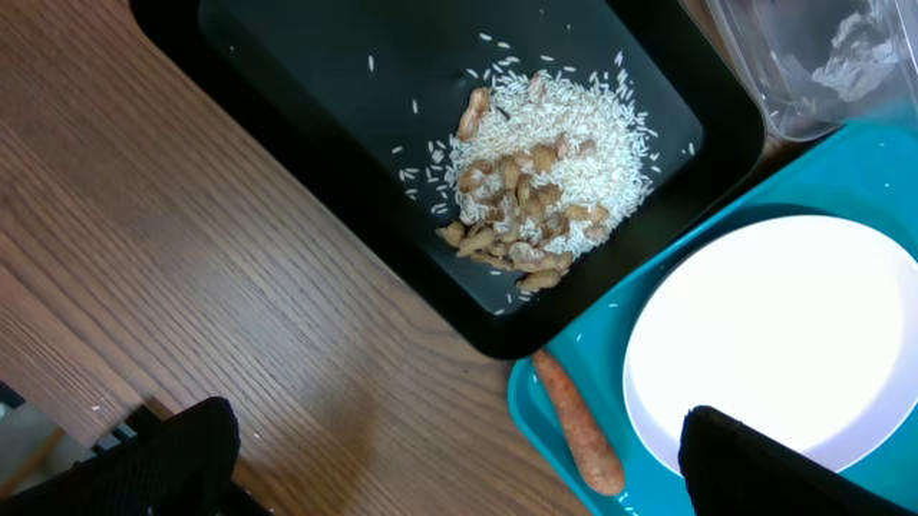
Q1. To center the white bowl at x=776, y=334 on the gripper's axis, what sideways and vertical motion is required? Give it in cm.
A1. right by 20 and down by 10

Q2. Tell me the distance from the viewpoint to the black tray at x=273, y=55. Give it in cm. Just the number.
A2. 25

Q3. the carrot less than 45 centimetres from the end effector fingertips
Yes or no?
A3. Yes.

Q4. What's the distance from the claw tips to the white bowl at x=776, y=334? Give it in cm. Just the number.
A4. 28

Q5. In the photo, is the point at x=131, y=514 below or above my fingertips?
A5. Below.

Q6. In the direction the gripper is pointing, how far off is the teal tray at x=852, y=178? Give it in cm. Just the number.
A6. 19

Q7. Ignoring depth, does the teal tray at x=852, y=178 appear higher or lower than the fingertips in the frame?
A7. Higher.

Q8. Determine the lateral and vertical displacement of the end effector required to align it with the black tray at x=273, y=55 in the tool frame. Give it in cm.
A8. left by 10 and up by 6

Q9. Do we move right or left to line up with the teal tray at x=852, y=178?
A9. right

